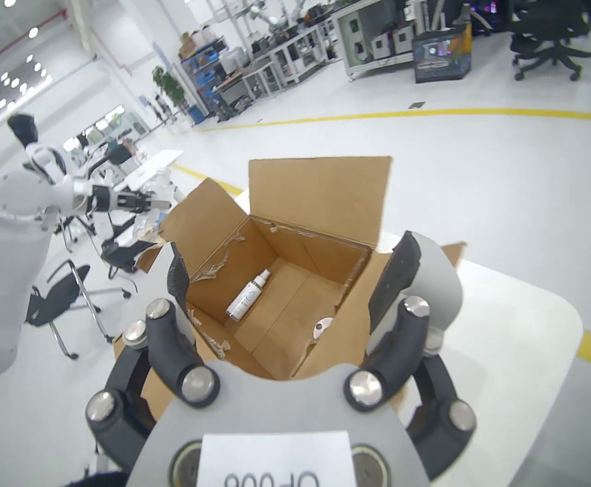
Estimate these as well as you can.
> If you stretched a string from the surface at [107, 236] straight to the surface at [495, 193], how long would it be?
A) 2.99 metres
B) 5.80 metres
A
> Compare the depth of the surface at [486, 48] and the surface at [501, 91]; which is closer to the camera?
A) the surface at [486, 48]
B) the surface at [501, 91]
B
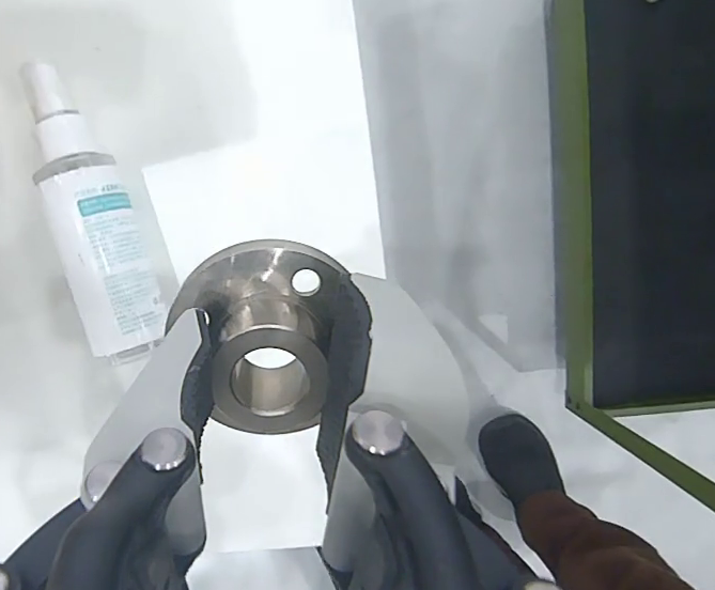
> If you stretched a string from the surface at [463, 316] straight to the surface at [160, 64], how long would it be?
A) 0.50 metres
B) 0.72 metres
C) 1.50 metres
D) 1.04 metres
B
> Compare the depth of the surface at [399, 80] and the surface at [200, 241]; which is closer to the camera?
A) the surface at [399, 80]
B) the surface at [200, 241]
B
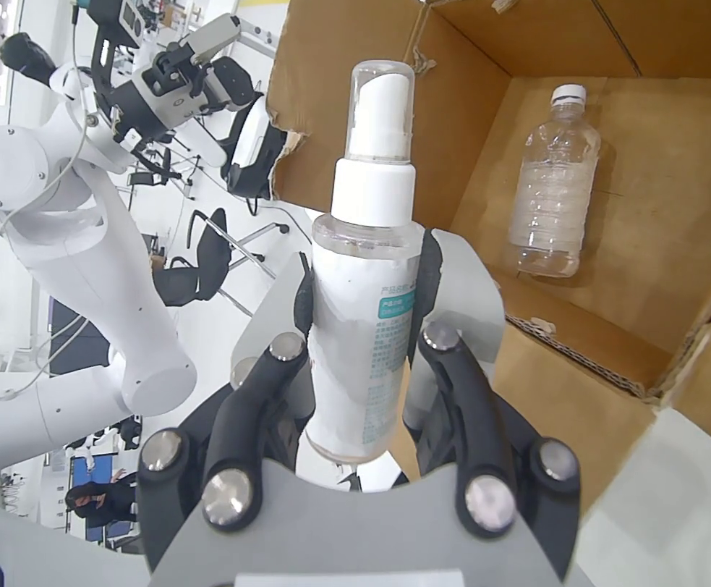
> If you stretched a string from the surface at [573, 65] straight to the surface at [699, 577], how long would it be?
A) 0.29 metres
B) 0.45 metres
B
> Compare the depth of the surface at [150, 392] and the surface at [699, 577]; which is closer to the camera?
A) the surface at [150, 392]
B) the surface at [699, 577]
B
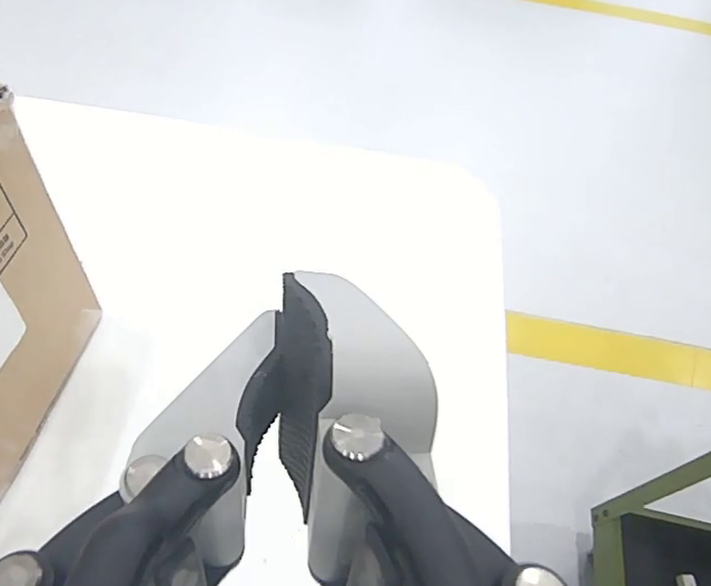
> If you stretched a string from the surface at [653, 400] straight to the surface at [196, 7], how long would it be?
A) 1.65 metres
B) 0.80 metres
A
> Compare the depth of the surface at [653, 400] and the surface at [604, 93]; which is closer to the camera?
A) the surface at [604, 93]
B) the surface at [653, 400]
B
